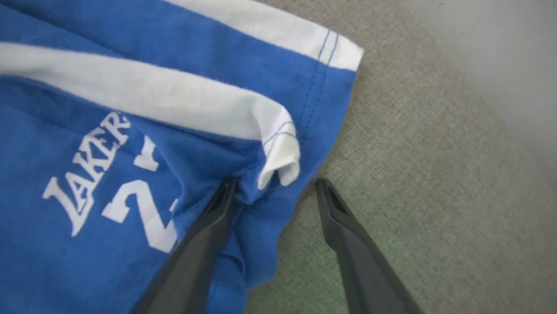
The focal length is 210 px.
Input: Check which of point (x=429, y=201) and point (x=189, y=175) is farther from the camera. Tell me briefly.
Output: The farther one is point (x=429, y=201).
Input: Find the distance between point (x=70, y=154) and the camera. Tell me briefly.
Output: It's 9.5 centimeters away.
Input: What's the depth to point (x=243, y=20)? Tell me briefly.
Output: That's 10.7 centimeters.
Input: How far do you reckon point (x=414, y=218) is from point (x=345, y=172)? Tell me briefly.
Output: The distance is about 4.8 centimeters.
Input: i need the depth for point (x=189, y=105)
Tell me briefly.
Output: It's roughly 9.8 centimeters from the lens.
Input: How far back from the lens is point (x=414, y=218)? Tell me briefly.
Output: Somewhere near 11.8 centimeters.
Input: What's the depth to point (x=345, y=172)? Tell me briefly.
Output: The camera is 11.4 centimeters from point (x=345, y=172).
